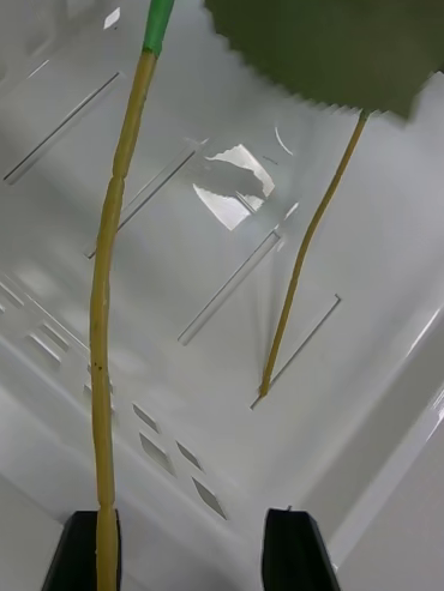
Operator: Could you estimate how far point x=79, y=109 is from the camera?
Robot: 21.7 cm
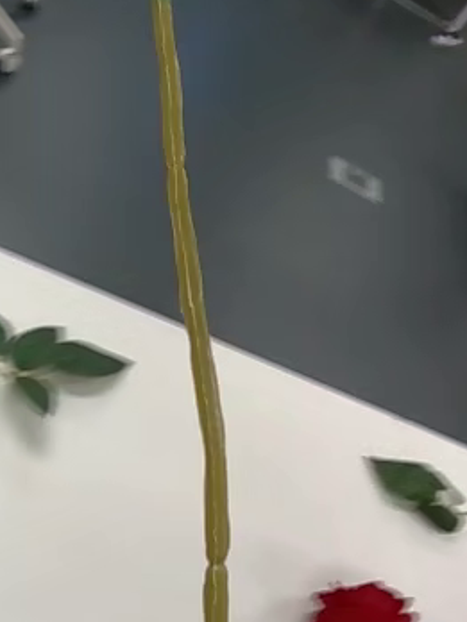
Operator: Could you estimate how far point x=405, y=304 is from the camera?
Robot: 232.3 cm
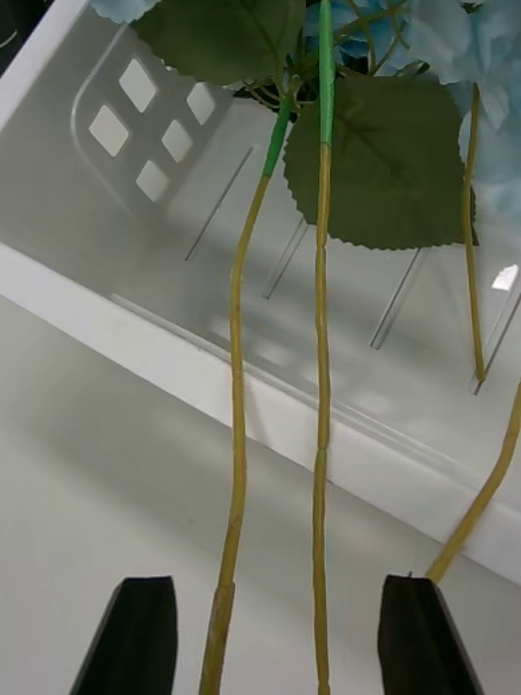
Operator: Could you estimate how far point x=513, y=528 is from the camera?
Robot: 11.9 cm
